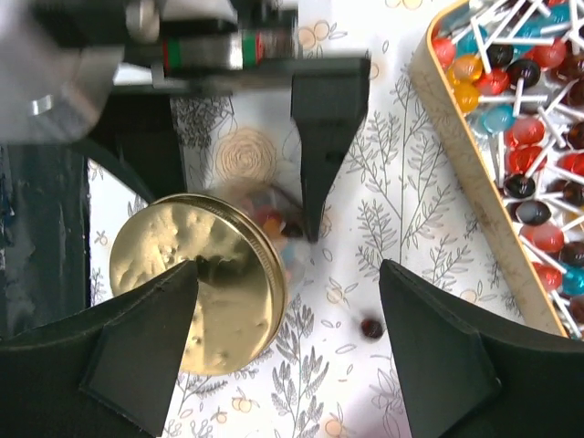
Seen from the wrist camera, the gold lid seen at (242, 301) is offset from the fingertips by 1.9 centimetres left.
